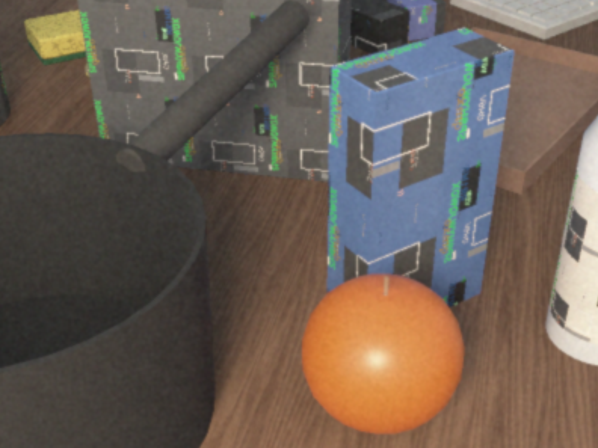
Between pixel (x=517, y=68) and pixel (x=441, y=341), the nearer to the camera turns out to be pixel (x=441, y=341).
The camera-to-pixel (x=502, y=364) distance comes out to 507 mm.
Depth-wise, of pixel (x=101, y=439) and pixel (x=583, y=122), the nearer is pixel (x=101, y=439).
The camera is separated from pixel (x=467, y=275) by 543 mm.
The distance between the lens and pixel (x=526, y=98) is 783 mm.
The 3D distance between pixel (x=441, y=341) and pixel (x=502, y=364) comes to 95 mm.
